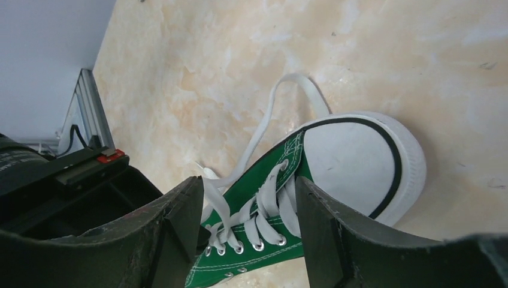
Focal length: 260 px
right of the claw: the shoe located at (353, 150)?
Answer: Yes
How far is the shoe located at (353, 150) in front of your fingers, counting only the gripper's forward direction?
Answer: 15 mm forward.
